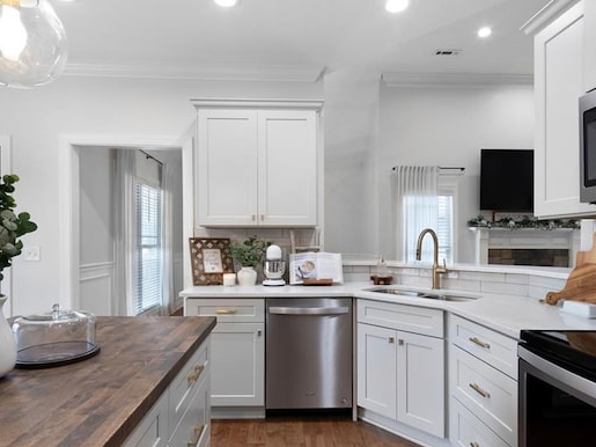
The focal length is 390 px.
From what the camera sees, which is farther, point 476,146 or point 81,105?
point 476,146

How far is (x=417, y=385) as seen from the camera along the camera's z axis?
2371 mm

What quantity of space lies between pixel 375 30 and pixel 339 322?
7.15ft

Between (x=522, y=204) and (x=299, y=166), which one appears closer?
(x=299, y=166)

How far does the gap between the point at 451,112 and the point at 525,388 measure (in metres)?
4.06

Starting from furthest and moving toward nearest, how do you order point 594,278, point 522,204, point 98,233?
point 522,204
point 98,233
point 594,278

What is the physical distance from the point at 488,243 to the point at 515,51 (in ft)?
7.15

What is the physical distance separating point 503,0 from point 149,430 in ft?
10.3

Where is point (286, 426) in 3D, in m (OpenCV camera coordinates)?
(-0.08, 1.38, 2.67)

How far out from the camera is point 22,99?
11.0 feet

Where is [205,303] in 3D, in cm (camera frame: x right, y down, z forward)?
(-66, 57, 277)

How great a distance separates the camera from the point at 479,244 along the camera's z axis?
4.77 m

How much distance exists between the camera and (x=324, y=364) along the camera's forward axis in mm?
2727

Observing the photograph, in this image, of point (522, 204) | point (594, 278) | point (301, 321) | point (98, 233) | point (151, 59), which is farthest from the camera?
point (522, 204)

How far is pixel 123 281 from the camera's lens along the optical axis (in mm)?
4467

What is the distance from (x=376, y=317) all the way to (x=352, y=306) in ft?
0.70

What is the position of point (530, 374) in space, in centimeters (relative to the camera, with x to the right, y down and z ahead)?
(83, 54, 139)

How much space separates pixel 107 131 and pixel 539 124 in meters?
3.24

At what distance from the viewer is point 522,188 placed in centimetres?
469

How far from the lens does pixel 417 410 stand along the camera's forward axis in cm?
237

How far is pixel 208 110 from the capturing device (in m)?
3.14

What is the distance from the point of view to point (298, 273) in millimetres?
3176

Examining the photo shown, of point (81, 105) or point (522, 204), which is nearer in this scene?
point (81, 105)
